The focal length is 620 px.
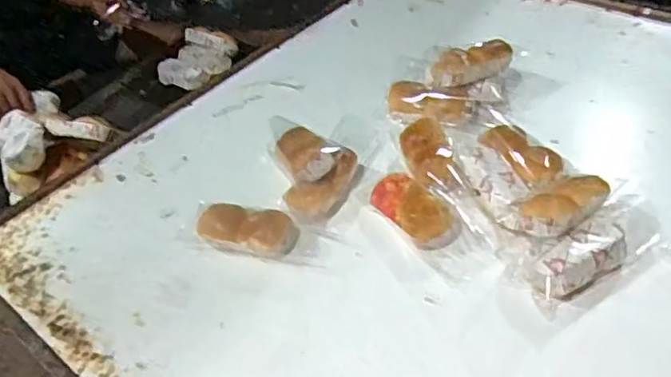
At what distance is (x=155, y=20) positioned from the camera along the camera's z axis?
1685 millimetres

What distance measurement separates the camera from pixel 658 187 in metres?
0.943

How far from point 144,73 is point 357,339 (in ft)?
3.824

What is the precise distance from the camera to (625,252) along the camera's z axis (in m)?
0.835

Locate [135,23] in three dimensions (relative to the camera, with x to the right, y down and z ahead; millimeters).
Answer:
(-529, -436, 1647)

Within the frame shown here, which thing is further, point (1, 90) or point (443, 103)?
point (1, 90)

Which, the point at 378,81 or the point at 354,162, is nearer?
the point at 354,162

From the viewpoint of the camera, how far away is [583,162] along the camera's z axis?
39.40 inches

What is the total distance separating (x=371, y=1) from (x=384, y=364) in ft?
3.133

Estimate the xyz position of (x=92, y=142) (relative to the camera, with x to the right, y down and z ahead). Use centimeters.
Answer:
(-48.5, -9.1, 124.0)

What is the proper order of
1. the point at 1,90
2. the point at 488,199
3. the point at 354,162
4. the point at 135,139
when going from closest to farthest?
the point at 488,199 → the point at 354,162 → the point at 135,139 → the point at 1,90

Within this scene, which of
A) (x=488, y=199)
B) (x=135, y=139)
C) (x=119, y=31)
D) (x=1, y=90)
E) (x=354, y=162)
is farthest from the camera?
(x=119, y=31)

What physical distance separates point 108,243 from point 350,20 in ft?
2.454

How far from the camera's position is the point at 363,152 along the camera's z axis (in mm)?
1058

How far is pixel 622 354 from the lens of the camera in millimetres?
724

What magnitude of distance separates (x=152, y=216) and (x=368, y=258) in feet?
1.153

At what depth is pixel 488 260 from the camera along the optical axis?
850mm

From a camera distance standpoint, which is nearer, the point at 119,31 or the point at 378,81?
the point at 378,81

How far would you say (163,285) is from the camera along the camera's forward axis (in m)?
0.874

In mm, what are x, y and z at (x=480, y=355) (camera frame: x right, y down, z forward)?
(176, 203, 755)

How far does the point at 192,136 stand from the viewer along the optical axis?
1.133 metres

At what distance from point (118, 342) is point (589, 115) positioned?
2.757ft

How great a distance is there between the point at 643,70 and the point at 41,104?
47.91 inches
